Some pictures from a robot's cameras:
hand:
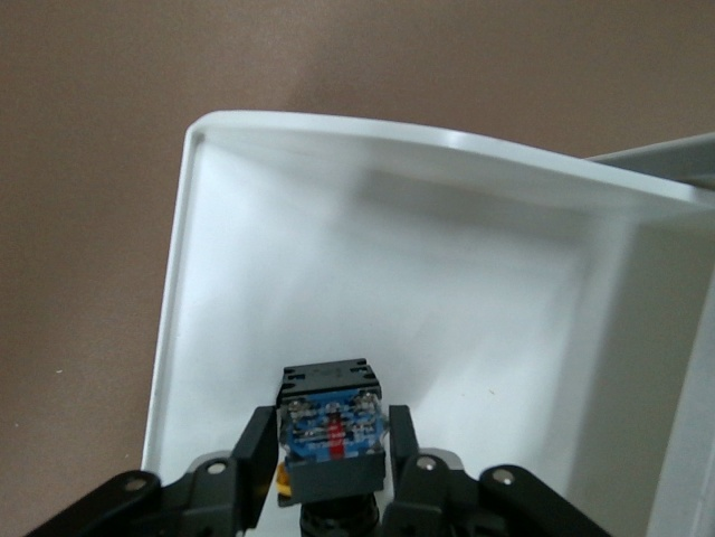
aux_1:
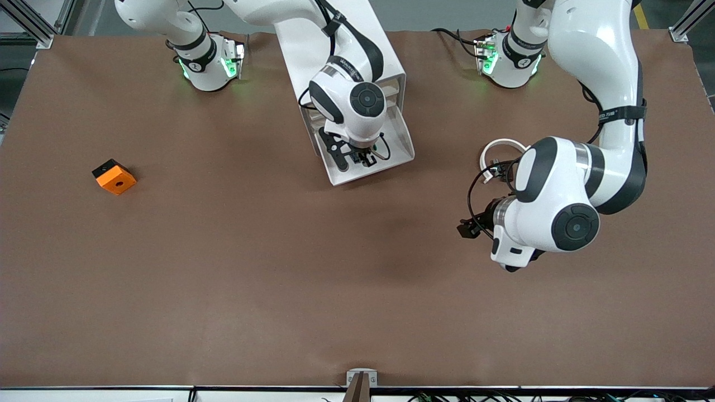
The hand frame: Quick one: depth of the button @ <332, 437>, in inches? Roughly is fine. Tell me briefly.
5 inches from the camera.
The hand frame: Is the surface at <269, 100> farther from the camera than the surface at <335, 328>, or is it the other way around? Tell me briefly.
The surface at <269, 100> is more distant.
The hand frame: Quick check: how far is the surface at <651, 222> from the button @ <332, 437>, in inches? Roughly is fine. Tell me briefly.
Somewhere around 6 inches.
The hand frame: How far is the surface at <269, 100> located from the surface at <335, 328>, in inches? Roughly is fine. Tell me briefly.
Estimated: 5 inches.
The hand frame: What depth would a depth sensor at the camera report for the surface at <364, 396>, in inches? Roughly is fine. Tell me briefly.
Roughly 6 inches.
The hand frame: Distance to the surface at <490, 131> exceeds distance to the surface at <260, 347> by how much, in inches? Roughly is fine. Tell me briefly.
About 3 inches.
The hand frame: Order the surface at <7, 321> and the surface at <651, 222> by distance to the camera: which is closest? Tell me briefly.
The surface at <651, 222> is nearer the lens.
